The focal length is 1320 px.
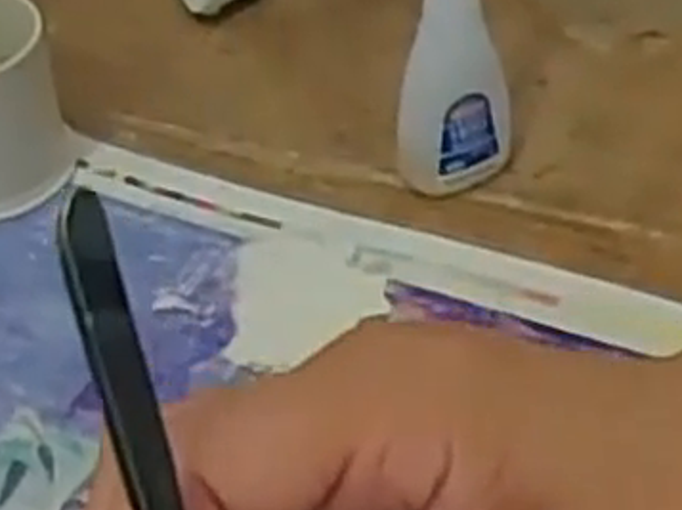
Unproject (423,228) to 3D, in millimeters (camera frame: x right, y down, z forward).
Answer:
(24, -8, 384)

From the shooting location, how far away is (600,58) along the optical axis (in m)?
0.45

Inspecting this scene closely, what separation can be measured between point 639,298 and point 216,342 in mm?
114

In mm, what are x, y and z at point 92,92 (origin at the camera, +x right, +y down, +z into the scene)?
(-82, -53, 433)

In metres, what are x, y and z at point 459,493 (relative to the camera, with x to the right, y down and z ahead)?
(0.018, 0.036, 0.200)

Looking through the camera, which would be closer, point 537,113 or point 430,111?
point 430,111

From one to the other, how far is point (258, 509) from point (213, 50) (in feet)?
0.94

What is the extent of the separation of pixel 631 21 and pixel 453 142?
119 millimetres

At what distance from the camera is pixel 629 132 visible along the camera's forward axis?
41.7cm

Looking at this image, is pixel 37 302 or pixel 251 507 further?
pixel 37 302

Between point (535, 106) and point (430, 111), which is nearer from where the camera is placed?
point (430, 111)

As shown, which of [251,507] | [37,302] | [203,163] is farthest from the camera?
[203,163]

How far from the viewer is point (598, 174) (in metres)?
0.40

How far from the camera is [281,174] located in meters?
0.41

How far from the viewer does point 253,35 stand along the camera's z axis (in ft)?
1.53

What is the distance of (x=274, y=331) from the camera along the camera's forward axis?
13.91 inches

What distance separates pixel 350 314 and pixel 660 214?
9.8cm

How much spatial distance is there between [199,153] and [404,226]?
0.07 metres

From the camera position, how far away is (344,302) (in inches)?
14.26

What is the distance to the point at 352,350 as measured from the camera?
0.677 feet

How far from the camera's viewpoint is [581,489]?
0.20 metres

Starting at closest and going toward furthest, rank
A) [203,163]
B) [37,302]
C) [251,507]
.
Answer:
[251,507] → [37,302] → [203,163]

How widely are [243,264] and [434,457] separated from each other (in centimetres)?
18.4
